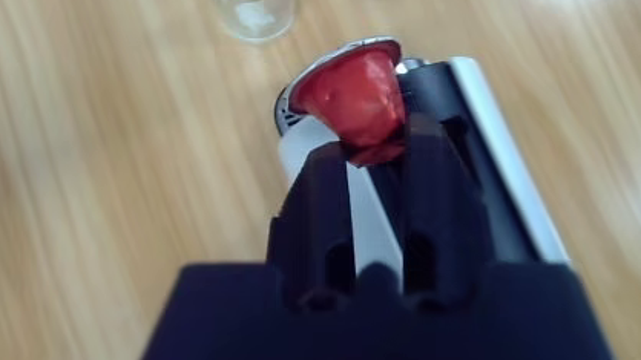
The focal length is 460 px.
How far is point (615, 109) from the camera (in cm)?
43.5
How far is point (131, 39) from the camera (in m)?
0.37
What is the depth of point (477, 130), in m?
0.18
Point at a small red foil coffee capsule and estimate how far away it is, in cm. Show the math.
Position in the image: (353, 94)
Edge pixels: (342, 55), (353, 163)
Apparent size = √((353 - 342)² + (163 - 55)²) = 109 px
Actual size ≈ 2.8 cm
Depth = focal length × actual size / apparent size = 460 × 2.8 / 109 = 11.8 cm
